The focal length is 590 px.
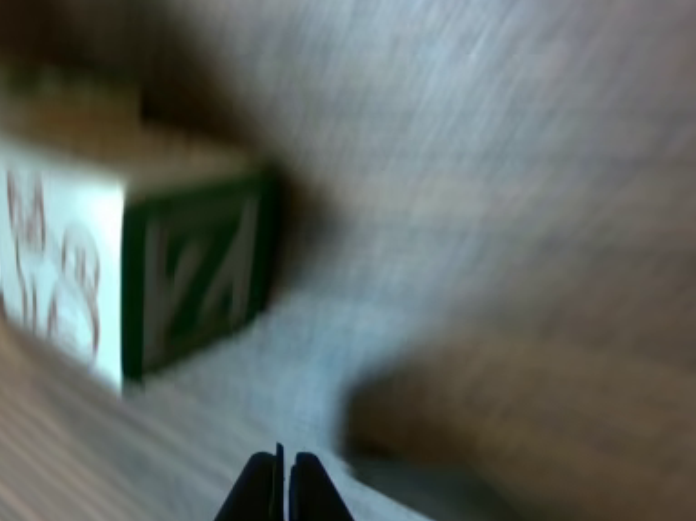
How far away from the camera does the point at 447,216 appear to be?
80 mm

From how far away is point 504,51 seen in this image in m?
0.07

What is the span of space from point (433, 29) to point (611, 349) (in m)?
0.04

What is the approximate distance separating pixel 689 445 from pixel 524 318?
0.90 inches

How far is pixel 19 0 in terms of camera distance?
117 mm

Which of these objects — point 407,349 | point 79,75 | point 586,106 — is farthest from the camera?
point 79,75

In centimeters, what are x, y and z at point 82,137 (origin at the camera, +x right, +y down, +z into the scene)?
(-4.0, -1.9, 8.4)

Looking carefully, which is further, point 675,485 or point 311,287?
point 311,287

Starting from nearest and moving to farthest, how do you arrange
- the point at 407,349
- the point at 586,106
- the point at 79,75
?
the point at 586,106 < the point at 407,349 < the point at 79,75

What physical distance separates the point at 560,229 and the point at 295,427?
59 millimetres

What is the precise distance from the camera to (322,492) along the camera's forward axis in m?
0.08

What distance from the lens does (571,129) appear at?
0.07 metres

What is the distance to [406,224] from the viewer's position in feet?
0.27

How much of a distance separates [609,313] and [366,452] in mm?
46

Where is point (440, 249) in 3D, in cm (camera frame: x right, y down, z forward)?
(1.2, -0.1, 8.2)

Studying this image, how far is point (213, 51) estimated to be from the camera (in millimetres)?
93

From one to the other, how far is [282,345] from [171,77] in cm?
5.0

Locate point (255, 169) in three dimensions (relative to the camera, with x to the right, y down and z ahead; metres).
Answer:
(-0.014, -0.014, 0.089)

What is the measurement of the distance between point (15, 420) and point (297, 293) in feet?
0.42

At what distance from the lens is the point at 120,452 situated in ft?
0.47

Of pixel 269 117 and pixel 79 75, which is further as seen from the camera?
pixel 79 75

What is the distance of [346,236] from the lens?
0.294 feet

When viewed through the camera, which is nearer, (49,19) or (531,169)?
(531,169)
